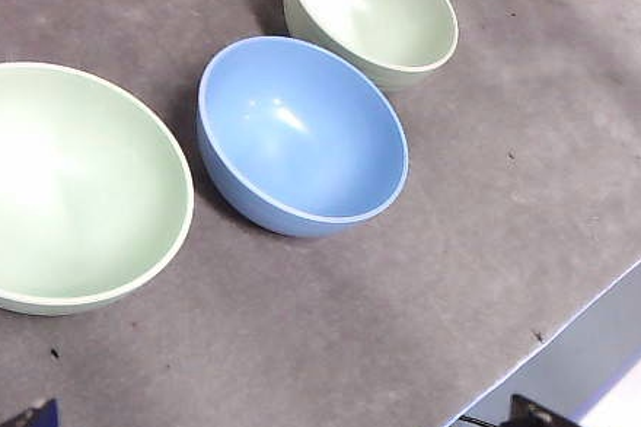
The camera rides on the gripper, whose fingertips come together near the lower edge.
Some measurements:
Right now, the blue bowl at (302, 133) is 349 mm from the gripper tips.
